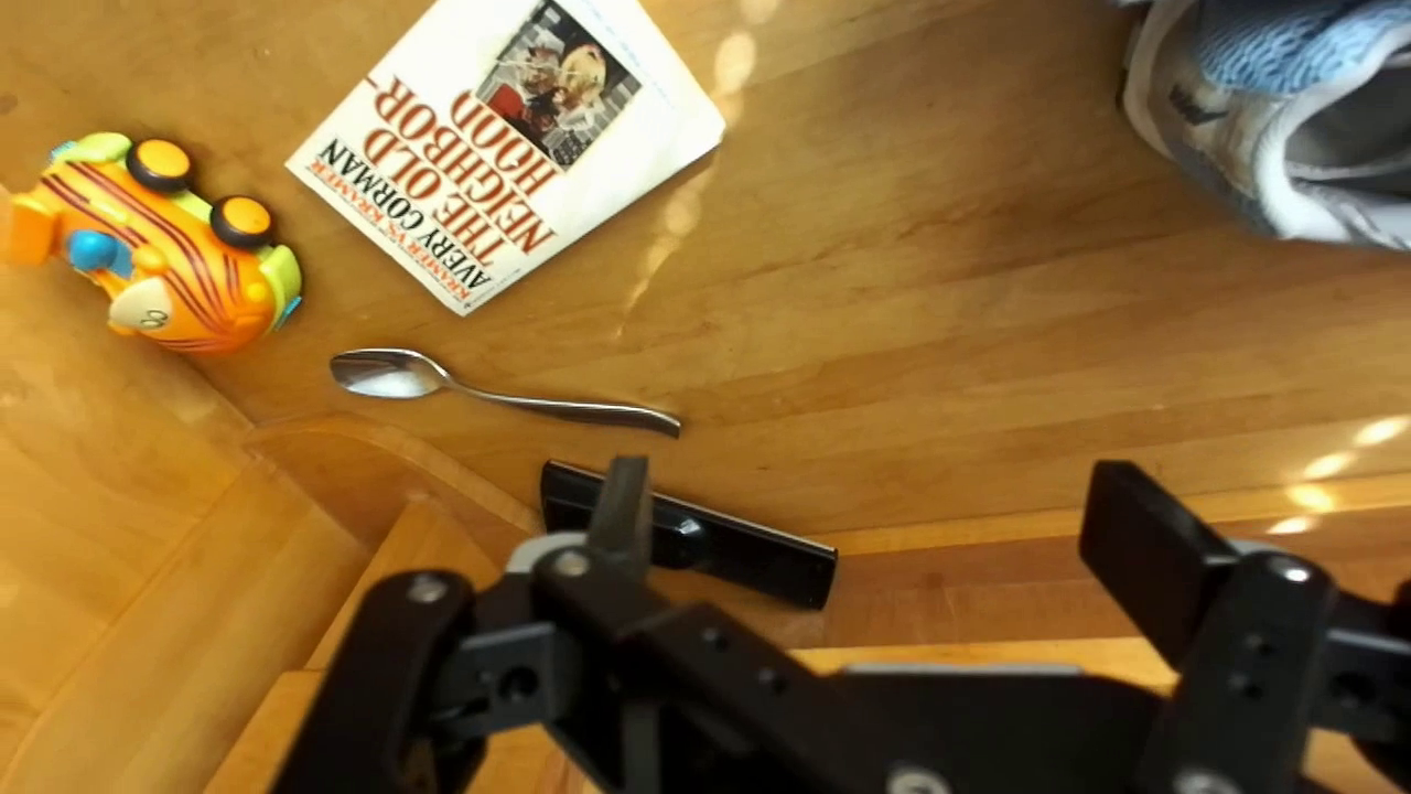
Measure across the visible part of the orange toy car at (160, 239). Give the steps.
Physical size ≈ 7.6 cm
Edge pixels: (108, 319), (192, 191)
Size in the image = √((192 − 108)² + (319 − 191)²) = 153 px
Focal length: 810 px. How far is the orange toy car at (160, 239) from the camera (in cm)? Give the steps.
Distance from the camera = focal length × physical size ÷ size in the image = 810 × 7.6 ÷ 153 = 40.2 cm
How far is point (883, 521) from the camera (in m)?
0.487
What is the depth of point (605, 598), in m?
0.107
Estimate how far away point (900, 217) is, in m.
0.348
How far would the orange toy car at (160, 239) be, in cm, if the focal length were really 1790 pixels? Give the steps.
Distance from the camera = focal length × physical size ÷ size in the image = 1790 × 7.6 ÷ 153 = 88.9 cm
